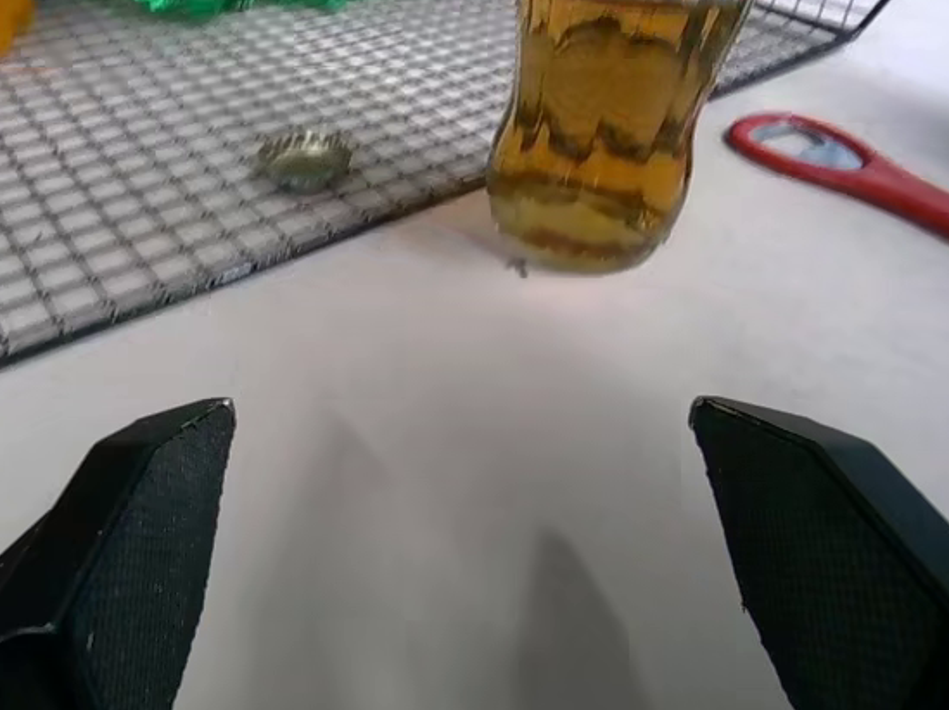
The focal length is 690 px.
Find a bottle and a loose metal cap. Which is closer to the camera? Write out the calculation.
Bottle: at (624, 102), depth ≈ 16.0 cm
Loose metal cap: at (305, 159), depth ≈ 20.2 cm
Compare the depths: 16.0 < 20.2
Closer: bottle
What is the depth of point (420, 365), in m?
0.15
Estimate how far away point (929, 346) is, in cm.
16.4
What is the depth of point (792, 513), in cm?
7.7
